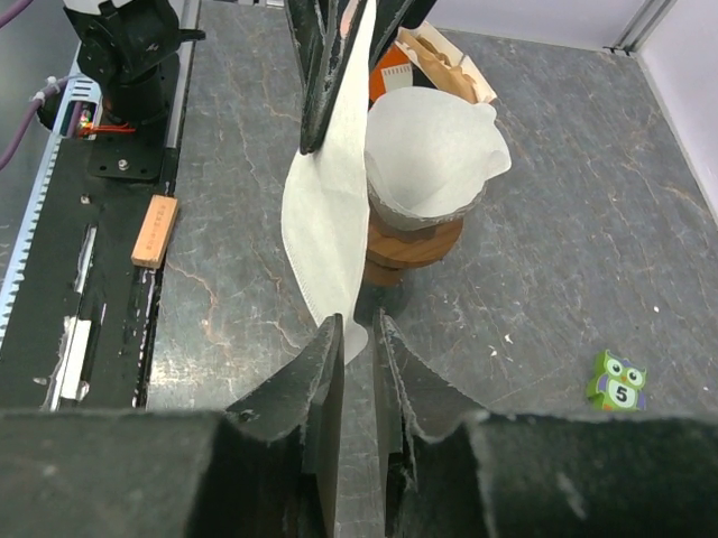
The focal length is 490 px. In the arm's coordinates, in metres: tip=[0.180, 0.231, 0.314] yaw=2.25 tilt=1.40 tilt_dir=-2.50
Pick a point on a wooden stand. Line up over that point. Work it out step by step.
Wooden stand: pixel (399, 251)
Where the gripper would land: (286, 461)
Offset right in the image ≈ 0.063 m
Offset up in the image ≈ 0.132 m
Image right, in the arm's axes = (cos(yaw), sin(yaw)) = (cos(2.25), sin(2.25)) = (-0.628, 0.778)
Image up, in the arm's axes = (-sin(yaw), cos(yaw)) = (-0.778, -0.628)
Move = offset right × image right + offset up × image up = 0.063 × (-0.628, 0.778) + 0.132 × (-0.778, -0.628) = (-0.142, -0.034) m
Goal = tip + move = (0.180, 0.231) + (-0.142, -0.034) = (0.038, 0.197) m
Distance to move = √((-0.142)² + (-0.034)²) = 0.146 m
Lined up before moving (within 0.02 m)? 0.146 ≥ 0.02, so no
